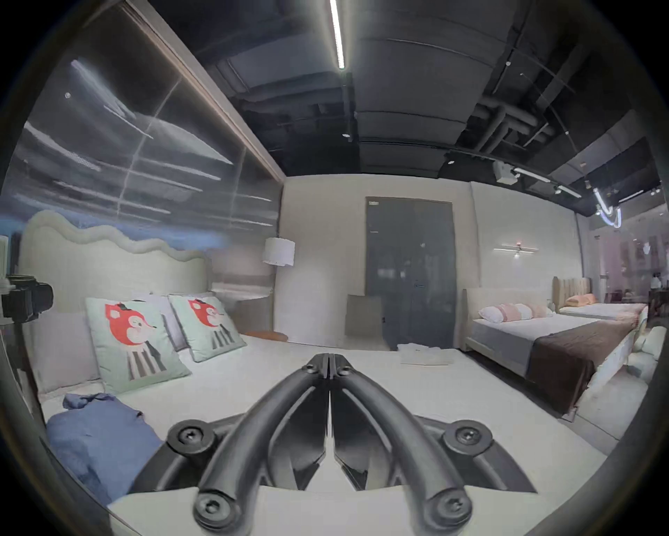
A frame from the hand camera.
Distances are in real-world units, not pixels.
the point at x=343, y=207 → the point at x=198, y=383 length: 289 centimetres
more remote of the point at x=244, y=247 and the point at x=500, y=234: The point at x=500, y=234
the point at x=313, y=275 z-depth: 295 centimetres
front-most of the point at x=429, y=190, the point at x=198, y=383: The point at x=198, y=383
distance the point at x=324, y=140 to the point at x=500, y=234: 355 centimetres
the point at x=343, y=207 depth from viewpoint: 300 centimetres
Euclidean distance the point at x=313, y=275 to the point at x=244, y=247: 113 centimetres
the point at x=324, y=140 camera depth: 317 centimetres
